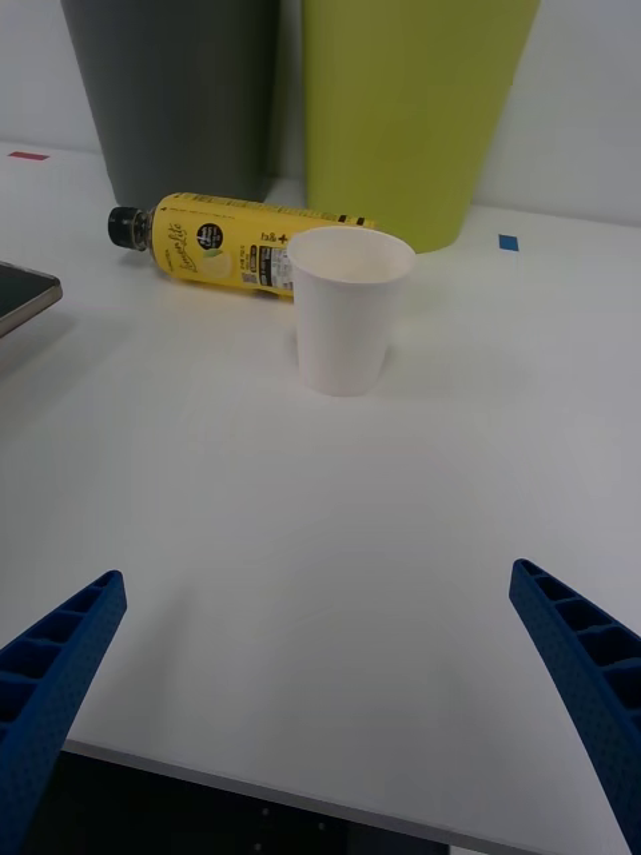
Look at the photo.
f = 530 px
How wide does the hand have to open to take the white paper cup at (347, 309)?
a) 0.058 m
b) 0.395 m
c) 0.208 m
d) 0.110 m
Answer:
a) 0.058 m
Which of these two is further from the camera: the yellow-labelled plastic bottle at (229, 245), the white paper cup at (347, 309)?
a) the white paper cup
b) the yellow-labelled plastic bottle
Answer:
b) the yellow-labelled plastic bottle
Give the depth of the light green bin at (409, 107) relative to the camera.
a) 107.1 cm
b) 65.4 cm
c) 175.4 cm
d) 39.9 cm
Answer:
d) 39.9 cm
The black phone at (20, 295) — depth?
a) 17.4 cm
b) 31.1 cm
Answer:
b) 31.1 cm
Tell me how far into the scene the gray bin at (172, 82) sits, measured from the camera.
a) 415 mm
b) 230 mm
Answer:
a) 415 mm
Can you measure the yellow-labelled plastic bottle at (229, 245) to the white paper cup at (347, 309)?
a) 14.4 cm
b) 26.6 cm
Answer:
a) 14.4 cm
